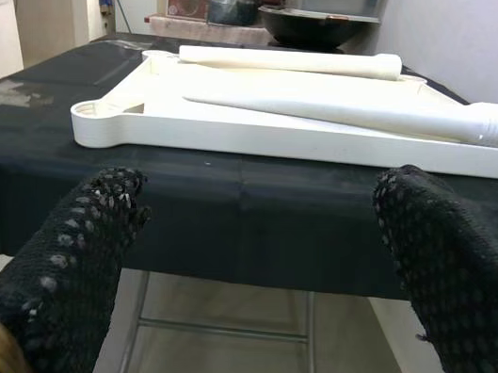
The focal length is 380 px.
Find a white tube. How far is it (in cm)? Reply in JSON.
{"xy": [381, 66], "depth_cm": 64.7}
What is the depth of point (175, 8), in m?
1.51
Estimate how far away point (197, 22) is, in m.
1.50
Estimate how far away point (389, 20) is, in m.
1.10
